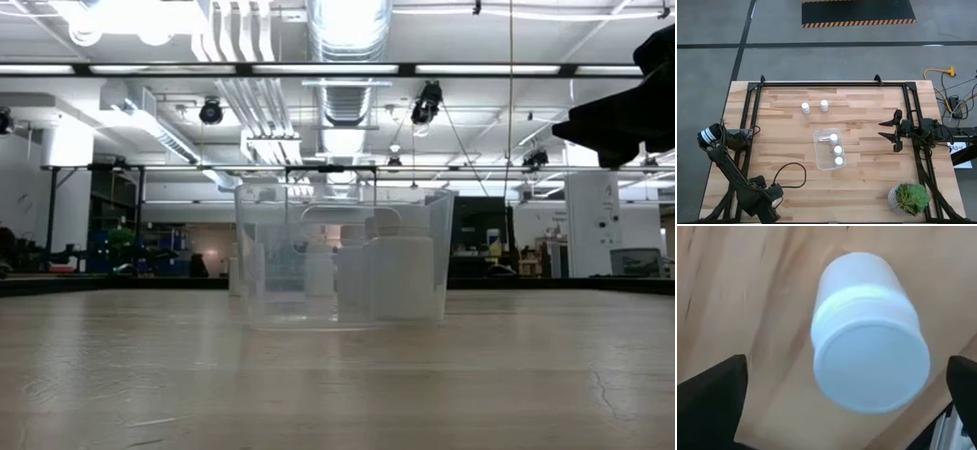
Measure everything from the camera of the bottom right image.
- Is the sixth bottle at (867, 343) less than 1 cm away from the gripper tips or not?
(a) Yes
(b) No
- b
